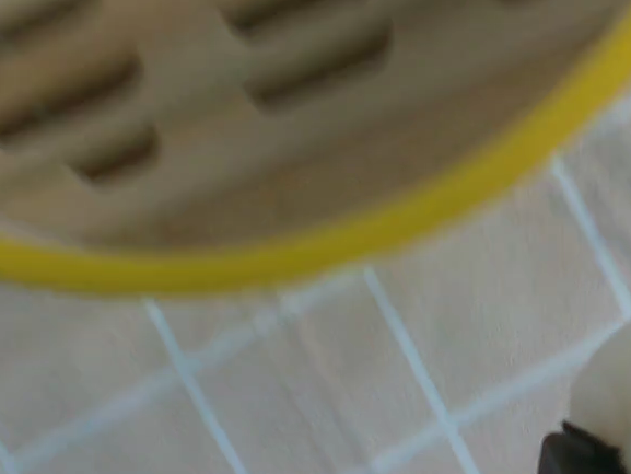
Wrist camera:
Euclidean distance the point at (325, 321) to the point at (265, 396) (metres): 0.021
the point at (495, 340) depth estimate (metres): 0.213
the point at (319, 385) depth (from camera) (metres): 0.214
